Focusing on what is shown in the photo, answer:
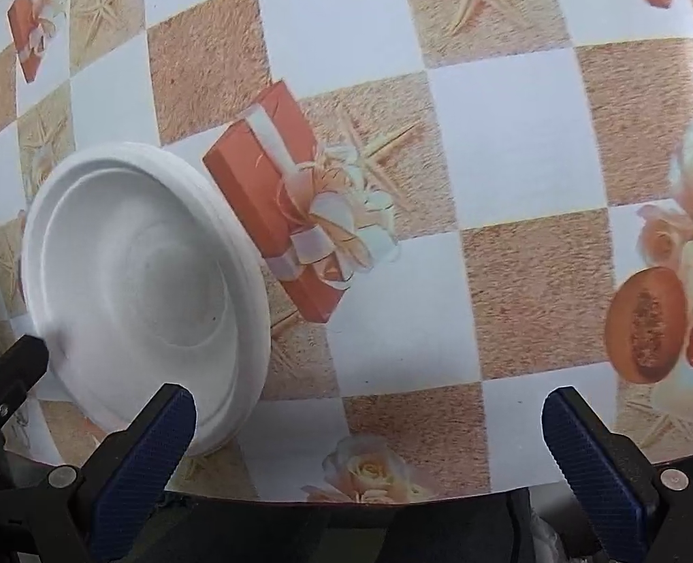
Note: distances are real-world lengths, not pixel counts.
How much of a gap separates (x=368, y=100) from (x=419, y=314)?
9.3cm

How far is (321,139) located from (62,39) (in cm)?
18.7

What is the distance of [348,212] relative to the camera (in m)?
0.18

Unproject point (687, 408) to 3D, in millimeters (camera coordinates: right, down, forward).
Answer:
(165, 65, 150)

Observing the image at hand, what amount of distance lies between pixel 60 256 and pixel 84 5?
150 millimetres

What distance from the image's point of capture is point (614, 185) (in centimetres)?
14.3

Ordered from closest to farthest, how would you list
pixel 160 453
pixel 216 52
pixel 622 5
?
pixel 160 453 → pixel 622 5 → pixel 216 52

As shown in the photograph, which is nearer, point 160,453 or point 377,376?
point 160,453

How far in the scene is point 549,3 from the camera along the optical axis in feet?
0.43

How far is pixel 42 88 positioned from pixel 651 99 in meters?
0.33

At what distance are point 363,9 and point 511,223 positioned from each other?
0.11 metres

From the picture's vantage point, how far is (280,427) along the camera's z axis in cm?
20.9

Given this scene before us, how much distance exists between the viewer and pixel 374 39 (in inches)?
6.10

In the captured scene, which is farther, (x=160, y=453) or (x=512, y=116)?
(x=512, y=116)

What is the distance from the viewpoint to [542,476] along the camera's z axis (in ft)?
0.60

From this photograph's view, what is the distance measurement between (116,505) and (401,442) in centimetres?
15.1

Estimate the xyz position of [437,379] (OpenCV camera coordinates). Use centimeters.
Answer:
(4.1, 4.4, 18.4)

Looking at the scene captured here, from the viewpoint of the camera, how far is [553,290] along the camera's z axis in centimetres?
16.1

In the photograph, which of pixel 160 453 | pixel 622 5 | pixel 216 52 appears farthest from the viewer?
pixel 216 52

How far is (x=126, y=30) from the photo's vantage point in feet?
0.58

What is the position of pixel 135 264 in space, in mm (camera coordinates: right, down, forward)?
(-109, -8, 200)

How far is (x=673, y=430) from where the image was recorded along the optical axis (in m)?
0.15
